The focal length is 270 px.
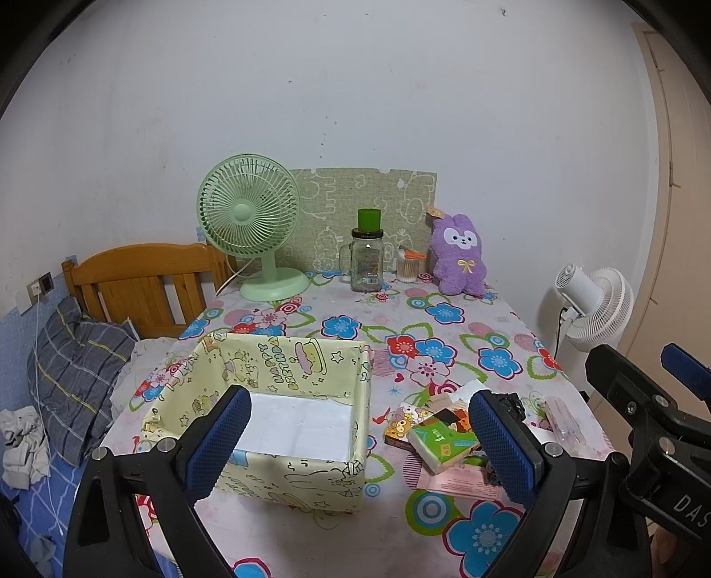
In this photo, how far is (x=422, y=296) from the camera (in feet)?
2.056

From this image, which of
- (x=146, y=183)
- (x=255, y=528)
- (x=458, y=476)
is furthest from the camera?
(x=146, y=183)

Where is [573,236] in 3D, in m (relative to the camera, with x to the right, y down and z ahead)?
(0.737, -0.255, 0.701)

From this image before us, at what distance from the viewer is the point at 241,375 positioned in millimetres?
321

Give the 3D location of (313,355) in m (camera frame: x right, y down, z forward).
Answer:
(-0.050, 0.050, 0.301)

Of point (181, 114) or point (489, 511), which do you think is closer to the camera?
point (489, 511)

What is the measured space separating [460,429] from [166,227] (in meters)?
0.923

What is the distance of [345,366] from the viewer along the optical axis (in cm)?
30.2

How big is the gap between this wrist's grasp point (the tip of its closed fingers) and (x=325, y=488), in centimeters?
11.4

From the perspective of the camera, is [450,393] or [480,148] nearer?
[450,393]

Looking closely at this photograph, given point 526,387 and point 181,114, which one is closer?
point 526,387

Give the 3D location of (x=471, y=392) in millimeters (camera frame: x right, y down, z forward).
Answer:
(149, 108, 329)

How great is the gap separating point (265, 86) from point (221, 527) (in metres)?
0.882

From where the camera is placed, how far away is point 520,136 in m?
0.568

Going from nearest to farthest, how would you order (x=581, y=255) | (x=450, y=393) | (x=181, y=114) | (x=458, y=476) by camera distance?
1. (x=458, y=476)
2. (x=450, y=393)
3. (x=181, y=114)
4. (x=581, y=255)

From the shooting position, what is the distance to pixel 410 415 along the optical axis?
29.9 cm

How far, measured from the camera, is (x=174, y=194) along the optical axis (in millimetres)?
639

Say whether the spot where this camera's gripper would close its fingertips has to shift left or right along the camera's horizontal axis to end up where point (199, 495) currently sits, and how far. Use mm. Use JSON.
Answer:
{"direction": "left", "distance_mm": 48}

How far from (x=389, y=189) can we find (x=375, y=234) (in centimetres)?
17.3

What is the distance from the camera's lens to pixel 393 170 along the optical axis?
642 mm

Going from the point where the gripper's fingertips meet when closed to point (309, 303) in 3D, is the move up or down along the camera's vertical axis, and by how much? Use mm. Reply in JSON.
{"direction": "up", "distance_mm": 51}

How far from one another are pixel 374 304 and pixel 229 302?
339 millimetres

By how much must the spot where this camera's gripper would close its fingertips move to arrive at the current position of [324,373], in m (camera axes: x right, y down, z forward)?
(-0.039, 0.037, 0.177)

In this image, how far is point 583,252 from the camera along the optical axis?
724 millimetres

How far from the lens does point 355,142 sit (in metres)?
0.605

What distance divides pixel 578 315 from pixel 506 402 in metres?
0.631

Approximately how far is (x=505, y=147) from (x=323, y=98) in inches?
20.35
